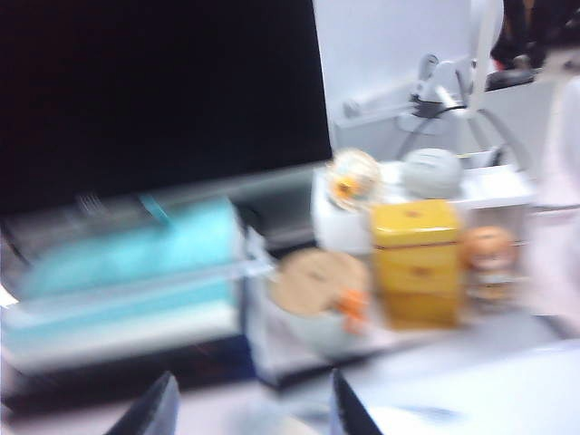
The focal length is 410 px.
How far is the yellow tin located at [416, 258] displaced sideways from the gripper fingers? Answer in a sentence. It comes to 12.5 centimetres to the right.
If we only count the gripper's forward direction, how far is the tan lid located at [313, 294] from the fingertips? Tell me briefly. About 26.0 centimetres.
